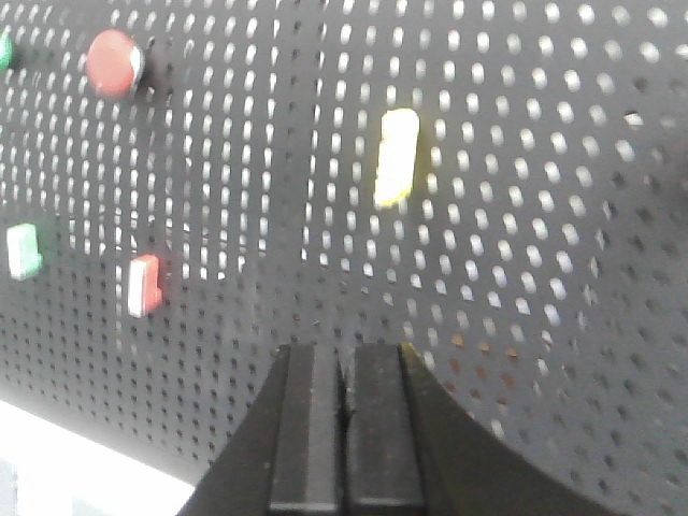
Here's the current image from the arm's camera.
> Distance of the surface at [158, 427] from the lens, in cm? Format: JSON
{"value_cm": 44.6}
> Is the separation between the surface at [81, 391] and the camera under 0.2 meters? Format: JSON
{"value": false}
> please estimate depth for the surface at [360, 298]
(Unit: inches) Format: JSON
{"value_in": 13.6}
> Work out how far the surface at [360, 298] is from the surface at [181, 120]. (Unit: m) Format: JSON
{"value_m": 0.176}
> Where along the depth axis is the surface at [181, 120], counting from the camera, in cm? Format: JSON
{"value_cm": 37.3}
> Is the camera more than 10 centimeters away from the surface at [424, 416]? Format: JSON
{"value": false}
